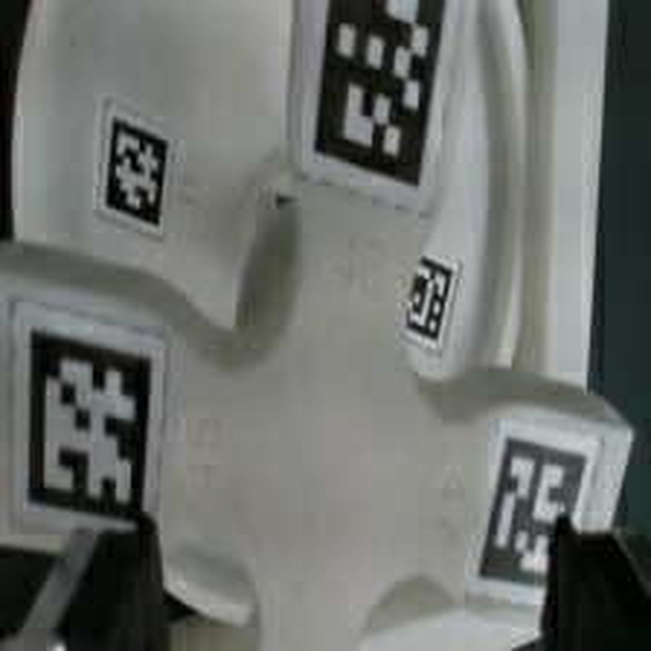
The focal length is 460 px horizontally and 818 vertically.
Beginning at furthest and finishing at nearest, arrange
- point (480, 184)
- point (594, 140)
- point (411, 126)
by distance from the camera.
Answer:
point (480, 184), point (594, 140), point (411, 126)

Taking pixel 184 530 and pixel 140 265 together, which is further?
pixel 140 265

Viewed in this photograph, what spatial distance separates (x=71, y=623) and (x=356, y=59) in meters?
0.065

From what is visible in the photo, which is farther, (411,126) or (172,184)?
(172,184)

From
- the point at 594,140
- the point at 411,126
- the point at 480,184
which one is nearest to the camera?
the point at 411,126

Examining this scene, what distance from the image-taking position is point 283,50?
18.3cm

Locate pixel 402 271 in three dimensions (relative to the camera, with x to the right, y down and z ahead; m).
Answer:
(0.014, -0.005, 0.088)

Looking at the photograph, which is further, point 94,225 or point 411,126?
point 94,225

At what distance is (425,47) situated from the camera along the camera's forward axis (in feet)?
0.257

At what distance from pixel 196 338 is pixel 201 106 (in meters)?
0.110

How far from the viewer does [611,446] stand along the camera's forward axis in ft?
0.321

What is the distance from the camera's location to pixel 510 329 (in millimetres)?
206

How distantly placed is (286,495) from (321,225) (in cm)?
3.3

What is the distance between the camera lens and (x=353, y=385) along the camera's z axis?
9.4 centimetres

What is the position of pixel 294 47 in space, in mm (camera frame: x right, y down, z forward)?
(-6, -27, 80)

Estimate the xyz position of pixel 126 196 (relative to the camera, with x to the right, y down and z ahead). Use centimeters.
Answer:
(-8.2, -2.8, 18.5)

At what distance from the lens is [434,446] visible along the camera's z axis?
0.096 m

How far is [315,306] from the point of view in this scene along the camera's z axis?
0.090 m

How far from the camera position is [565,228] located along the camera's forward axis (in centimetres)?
18.6

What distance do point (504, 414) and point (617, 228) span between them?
166mm

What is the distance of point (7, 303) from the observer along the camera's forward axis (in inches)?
3.13

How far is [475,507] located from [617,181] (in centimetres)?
17.0

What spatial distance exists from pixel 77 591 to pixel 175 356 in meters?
0.028
